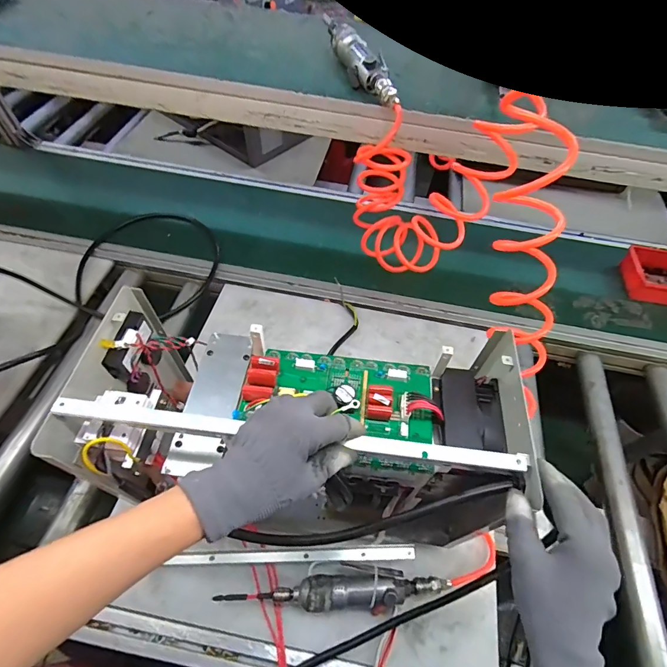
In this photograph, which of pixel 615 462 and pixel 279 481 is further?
pixel 615 462

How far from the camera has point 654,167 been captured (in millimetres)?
537

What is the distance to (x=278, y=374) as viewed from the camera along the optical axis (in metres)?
0.460

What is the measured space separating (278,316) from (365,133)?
39.4 cm

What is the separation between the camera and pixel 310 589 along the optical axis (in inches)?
20.51

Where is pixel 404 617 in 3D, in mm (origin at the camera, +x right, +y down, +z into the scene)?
(94, 377, 514)

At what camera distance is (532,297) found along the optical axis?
1.443 ft

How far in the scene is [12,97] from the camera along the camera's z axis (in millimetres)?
1331

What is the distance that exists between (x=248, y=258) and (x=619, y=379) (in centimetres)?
128.6

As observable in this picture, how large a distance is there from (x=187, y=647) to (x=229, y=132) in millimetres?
1206

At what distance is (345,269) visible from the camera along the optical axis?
936 mm

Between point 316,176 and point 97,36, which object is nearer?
point 97,36

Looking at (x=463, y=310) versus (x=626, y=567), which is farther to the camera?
(x=463, y=310)

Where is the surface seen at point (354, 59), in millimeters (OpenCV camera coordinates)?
(31, -403, 567)

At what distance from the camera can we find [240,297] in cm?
84.0

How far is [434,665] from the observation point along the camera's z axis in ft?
1.668

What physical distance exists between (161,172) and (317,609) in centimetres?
116.1

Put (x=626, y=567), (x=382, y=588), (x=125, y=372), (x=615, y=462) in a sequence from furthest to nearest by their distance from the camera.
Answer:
1. (x=615, y=462)
2. (x=626, y=567)
3. (x=382, y=588)
4. (x=125, y=372)

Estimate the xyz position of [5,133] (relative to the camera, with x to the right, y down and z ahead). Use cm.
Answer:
(-86.5, -52.8, 105.7)

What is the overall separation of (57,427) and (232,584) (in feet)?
1.116

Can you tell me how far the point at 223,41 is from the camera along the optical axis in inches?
25.15

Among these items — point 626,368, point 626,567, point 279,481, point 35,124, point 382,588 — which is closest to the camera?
point 279,481

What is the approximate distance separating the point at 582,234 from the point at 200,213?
1055 millimetres
